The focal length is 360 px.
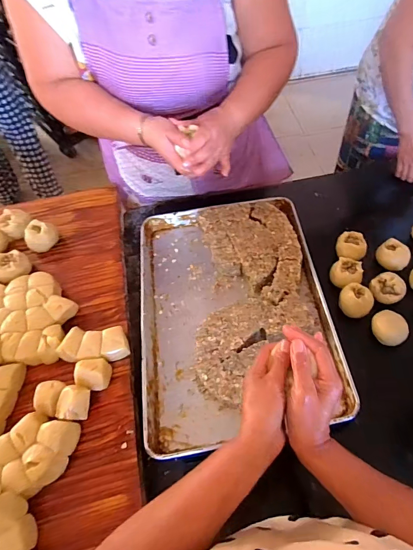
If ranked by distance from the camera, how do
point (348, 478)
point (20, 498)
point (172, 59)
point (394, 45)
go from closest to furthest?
point (348, 478) → point (20, 498) → point (172, 59) → point (394, 45)

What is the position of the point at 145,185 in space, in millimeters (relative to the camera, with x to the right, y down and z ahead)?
(-147, -238, 1028)

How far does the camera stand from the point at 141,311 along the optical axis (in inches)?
33.06

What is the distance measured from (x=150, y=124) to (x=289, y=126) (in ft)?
6.372

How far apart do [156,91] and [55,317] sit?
1.669 ft

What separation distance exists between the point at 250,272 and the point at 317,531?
56.8cm

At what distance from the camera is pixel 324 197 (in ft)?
3.970

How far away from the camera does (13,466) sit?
669 millimetres

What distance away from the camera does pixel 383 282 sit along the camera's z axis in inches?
30.69

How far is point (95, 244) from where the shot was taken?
975 mm

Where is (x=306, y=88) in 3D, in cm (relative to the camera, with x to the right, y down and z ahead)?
(65.1, -116.3, 223.6)

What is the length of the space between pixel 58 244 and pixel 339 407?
2.605 ft

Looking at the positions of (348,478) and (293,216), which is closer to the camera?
(348,478)

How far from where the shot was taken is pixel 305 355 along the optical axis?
41.2 centimetres

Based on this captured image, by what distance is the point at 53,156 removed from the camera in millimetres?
2472

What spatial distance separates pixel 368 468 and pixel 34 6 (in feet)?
2.828

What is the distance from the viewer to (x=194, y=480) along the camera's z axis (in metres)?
0.369

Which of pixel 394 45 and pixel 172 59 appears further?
pixel 394 45

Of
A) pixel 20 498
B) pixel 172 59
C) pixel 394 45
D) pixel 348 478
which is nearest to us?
pixel 348 478

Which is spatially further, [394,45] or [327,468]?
[394,45]

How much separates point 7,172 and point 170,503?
2.096m

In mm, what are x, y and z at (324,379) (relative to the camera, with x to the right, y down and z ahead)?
(138, 120, 395)

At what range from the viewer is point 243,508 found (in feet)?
2.405
